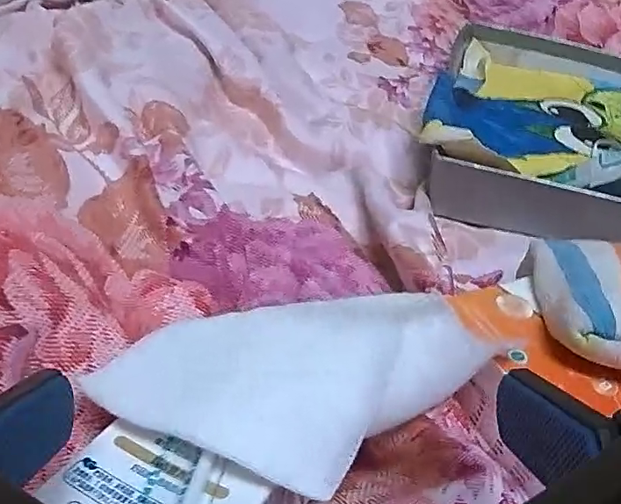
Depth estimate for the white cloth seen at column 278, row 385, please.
That's 7.2 inches.

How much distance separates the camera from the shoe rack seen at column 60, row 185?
I don't see a shoe rack.

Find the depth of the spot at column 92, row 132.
The camera is 11.6 inches from the spot at column 92, row 132.

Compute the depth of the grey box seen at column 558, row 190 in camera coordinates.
Close to 12.7 inches.

